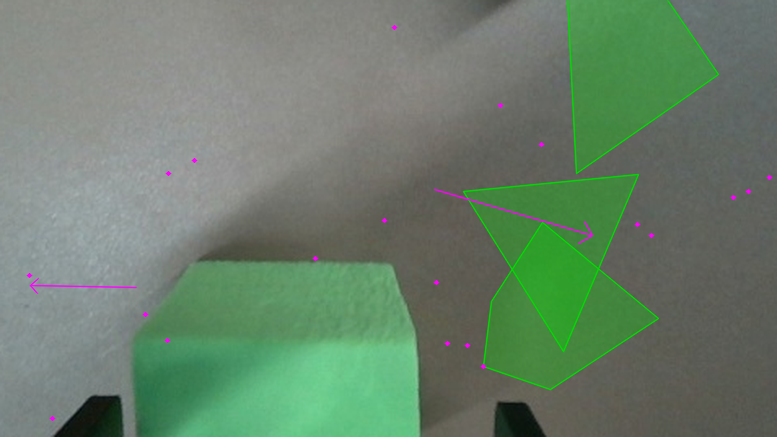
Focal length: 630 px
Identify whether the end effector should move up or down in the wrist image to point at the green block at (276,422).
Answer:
up
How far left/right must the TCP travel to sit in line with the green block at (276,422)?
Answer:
0.2in to the left
